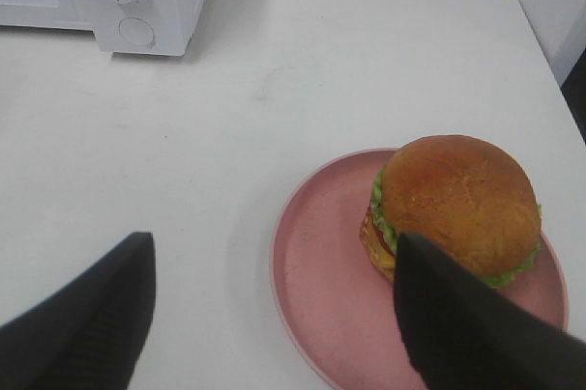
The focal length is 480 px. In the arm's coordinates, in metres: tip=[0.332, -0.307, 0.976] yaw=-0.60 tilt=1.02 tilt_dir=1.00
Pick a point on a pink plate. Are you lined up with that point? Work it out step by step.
Pink plate: pixel (321, 284)
Going straight down, the gripper lands: below the picture
Error right in the picture: about 0.025 m
Error up in the picture: about 0.082 m
Picture right, in the arm's axes = (cos(yaw), sin(yaw)) = (cos(-0.60), sin(-0.60)) = (0.825, -0.565)
Picture up, in the arm's axes = (-sin(yaw), cos(yaw)) = (0.565, 0.825)
Move = error right * picture right + error up * picture up = 0.025 * (0.825, -0.565) + 0.082 * (0.565, 0.825) = (0.067, 0.054) m
Target = tip + move = (0.332, -0.307) + (0.067, 0.054) = (0.399, -0.253) m
Distance to move = sqrt(0.067^2 + 0.054^2) = 0.086 m
Lined up (within 0.02 m)? 0.086 >= 0.02, so no
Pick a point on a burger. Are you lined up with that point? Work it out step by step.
Burger: pixel (455, 203)
Going straight down, the gripper lands: below the picture
Error right in the picture: about 0.102 m
Error up in the picture: about 0.095 m
Picture right, in the arm's axes = (cos(yaw), sin(yaw)) = (cos(-0.60), sin(-0.60)) = (0.825, -0.565)
Picture up, in the arm's axes = (-sin(yaw), cos(yaw)) = (0.565, 0.825)
Move = error right * picture right + error up * picture up = 0.102 * (0.825, -0.565) + 0.095 * (0.565, 0.825) = (0.138, 0.021) m
Target = tip + move = (0.332, -0.307) + (0.138, 0.021) = (0.470, -0.286) m
Distance to move = sqrt(0.138^2 + 0.021^2) = 0.140 m
Lined up (within 0.02 m)? 0.140 >= 0.02, so no
